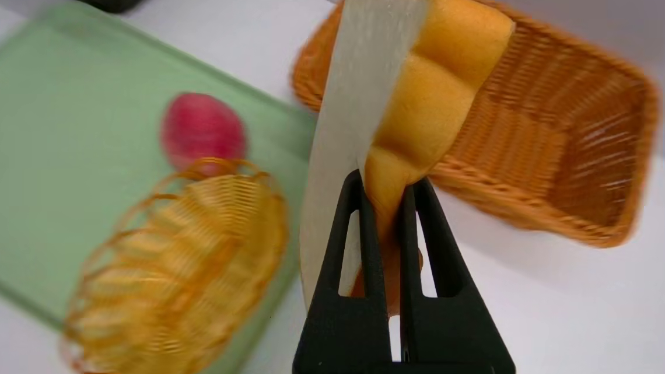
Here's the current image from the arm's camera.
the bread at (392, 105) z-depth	9.2 cm
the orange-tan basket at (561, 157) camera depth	38.1 cm
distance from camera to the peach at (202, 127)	30.4 cm
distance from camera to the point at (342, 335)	6.9 cm
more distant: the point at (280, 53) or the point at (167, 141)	The point at (280, 53)
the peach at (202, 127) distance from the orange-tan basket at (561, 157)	34.8 cm
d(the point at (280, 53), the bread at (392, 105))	36.9 cm
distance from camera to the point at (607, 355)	31.4 cm
